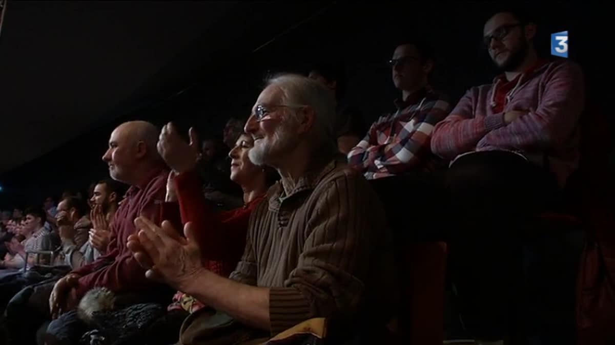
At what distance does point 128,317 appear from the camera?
1.69m

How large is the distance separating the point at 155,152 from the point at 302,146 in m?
0.99

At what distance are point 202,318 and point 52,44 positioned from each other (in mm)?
2911

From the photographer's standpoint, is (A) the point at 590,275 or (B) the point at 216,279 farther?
(A) the point at 590,275

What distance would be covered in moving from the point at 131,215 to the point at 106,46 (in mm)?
1958

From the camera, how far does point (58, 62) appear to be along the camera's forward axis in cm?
387

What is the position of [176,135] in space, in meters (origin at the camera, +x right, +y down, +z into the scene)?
(-0.29, -0.08, 1.40)

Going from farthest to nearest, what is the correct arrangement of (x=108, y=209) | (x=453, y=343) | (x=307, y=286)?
1. (x=108, y=209)
2. (x=453, y=343)
3. (x=307, y=286)

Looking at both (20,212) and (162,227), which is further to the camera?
(20,212)

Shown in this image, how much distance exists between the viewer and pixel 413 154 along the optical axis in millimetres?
1819

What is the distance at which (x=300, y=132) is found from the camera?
1291 millimetres

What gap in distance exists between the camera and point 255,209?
4.58ft

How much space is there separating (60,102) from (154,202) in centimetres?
295

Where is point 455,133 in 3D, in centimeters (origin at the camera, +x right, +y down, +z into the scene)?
(40, -10, 171)

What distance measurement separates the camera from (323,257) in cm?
108

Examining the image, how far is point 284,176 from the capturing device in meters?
1.34

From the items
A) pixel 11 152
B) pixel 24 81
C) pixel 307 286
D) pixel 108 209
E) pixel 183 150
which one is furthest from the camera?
pixel 11 152

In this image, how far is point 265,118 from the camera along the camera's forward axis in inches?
52.1

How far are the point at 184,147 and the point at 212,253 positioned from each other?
26 cm

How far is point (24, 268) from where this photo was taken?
325 cm

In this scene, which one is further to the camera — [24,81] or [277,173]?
[24,81]

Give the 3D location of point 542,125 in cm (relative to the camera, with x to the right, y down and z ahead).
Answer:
(57, -11, 154)

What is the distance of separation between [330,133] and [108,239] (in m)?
1.22
